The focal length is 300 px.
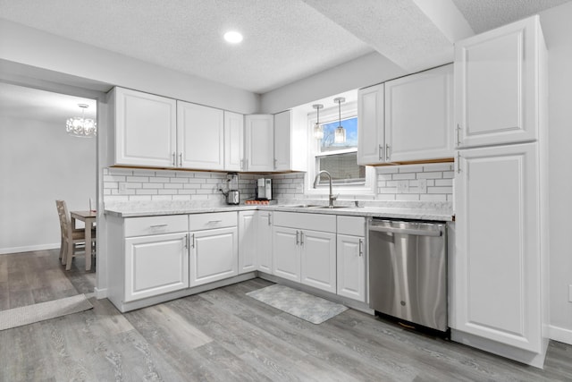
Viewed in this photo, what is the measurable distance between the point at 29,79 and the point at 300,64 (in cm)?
259

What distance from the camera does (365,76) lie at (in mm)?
3080

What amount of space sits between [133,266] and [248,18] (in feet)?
7.71

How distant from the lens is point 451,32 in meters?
2.22

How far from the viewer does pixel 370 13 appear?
73.5 inches

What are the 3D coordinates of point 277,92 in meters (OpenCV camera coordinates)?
(-0.11, -1.33, 4.11)

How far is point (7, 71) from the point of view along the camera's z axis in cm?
262

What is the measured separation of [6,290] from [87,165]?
346 cm

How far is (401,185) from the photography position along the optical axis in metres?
3.11

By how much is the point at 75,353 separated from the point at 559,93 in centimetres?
390

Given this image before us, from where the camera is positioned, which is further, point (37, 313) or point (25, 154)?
point (25, 154)

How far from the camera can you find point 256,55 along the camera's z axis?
310cm

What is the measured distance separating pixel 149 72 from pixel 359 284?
9.86ft

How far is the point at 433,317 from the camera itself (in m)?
2.22

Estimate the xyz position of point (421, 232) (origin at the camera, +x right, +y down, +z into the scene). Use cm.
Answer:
(100, 30, 225)

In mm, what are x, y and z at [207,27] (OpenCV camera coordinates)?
(-657, -1374, 2561)

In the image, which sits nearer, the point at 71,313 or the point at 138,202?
the point at 71,313

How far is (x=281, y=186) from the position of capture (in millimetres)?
4504

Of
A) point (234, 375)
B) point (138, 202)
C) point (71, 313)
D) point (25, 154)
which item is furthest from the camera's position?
point (25, 154)

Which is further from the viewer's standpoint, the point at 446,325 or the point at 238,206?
the point at 238,206

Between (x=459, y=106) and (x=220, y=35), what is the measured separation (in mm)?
2042

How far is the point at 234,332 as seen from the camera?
7.71 ft

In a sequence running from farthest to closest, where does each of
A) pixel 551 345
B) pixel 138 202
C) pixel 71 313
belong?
pixel 138 202
pixel 71 313
pixel 551 345
